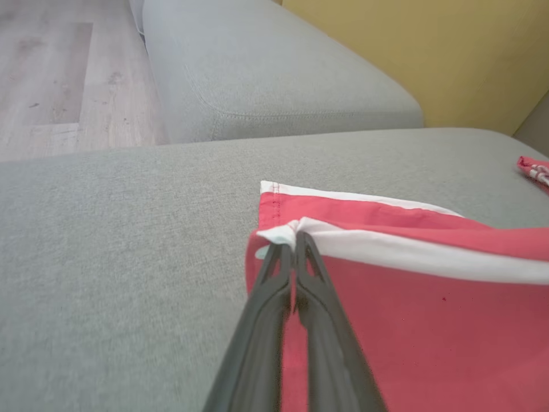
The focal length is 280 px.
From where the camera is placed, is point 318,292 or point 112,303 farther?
point 112,303

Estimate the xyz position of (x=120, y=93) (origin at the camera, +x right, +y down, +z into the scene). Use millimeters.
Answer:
(-618, -453, 1165)

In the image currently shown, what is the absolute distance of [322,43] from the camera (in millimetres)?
802

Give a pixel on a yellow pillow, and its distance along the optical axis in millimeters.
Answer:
(439, 51), 657 millimeters

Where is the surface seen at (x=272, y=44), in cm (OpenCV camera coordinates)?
(-0.4, -38.9, 68.3)

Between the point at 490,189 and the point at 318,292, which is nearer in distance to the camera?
the point at 318,292

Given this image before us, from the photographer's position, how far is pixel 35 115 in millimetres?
970

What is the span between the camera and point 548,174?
36.1cm

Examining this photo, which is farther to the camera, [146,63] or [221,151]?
[146,63]

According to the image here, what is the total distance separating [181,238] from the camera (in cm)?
21.7

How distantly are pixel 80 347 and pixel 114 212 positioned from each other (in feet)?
0.356

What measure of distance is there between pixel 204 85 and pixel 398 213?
0.434 metres

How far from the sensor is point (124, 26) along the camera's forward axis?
1.780 metres

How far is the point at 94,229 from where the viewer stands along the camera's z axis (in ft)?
0.708

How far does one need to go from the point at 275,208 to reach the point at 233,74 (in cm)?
40.1

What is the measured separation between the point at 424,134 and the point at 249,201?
37.0 centimetres

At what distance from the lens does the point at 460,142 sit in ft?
1.501

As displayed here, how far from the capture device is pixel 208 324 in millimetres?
173

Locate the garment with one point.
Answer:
(439,297)
